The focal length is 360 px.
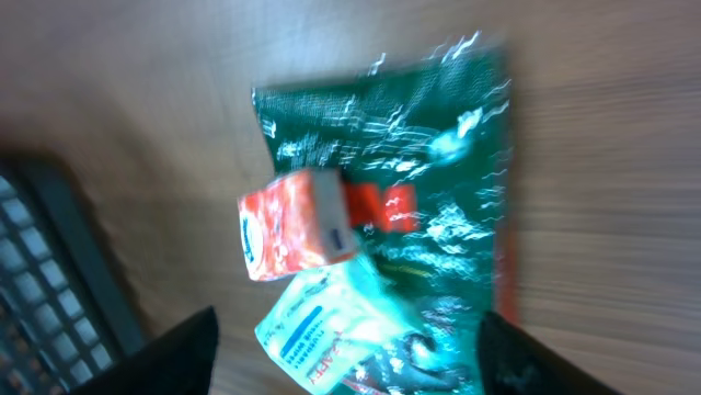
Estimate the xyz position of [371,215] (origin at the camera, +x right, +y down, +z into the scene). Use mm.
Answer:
(14, 11, 202)

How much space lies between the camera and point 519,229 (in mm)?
190

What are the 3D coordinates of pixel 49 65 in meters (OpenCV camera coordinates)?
(-0.254, -0.112, 0.301)

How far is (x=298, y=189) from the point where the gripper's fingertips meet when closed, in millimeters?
106

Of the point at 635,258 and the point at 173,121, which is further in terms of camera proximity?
the point at 173,121

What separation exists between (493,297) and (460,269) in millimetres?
24

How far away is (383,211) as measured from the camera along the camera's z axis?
198 mm

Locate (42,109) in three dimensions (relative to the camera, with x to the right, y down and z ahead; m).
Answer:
(-0.288, -0.082, 0.332)

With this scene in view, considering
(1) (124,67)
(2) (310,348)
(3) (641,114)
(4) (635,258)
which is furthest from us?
(1) (124,67)

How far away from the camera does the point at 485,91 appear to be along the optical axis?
0.507 ft

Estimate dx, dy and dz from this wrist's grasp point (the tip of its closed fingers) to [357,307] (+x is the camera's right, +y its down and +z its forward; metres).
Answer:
(0.007, 0.032, 0.119)

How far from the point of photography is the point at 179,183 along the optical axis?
291 mm

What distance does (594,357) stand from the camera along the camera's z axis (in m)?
0.201

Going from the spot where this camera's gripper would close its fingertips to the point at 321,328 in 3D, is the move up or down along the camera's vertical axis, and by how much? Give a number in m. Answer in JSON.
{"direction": "down", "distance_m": 0.052}

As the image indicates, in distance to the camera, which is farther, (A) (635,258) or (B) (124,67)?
(B) (124,67)

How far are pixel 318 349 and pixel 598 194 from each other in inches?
7.33

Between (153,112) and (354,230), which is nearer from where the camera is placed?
(354,230)

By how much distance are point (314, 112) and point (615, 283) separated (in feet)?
0.597

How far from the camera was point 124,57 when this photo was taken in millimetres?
261

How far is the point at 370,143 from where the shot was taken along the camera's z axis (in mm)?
189

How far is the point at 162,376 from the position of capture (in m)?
0.067

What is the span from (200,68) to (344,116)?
114 millimetres

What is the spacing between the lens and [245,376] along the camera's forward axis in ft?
1.219

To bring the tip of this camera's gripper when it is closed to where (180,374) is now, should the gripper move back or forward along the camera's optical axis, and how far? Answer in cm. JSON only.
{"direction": "back", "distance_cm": 2.1}

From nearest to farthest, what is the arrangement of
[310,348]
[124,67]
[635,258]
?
[635,258], [310,348], [124,67]

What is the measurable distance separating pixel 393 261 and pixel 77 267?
35.5cm

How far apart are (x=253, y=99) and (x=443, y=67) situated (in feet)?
0.379
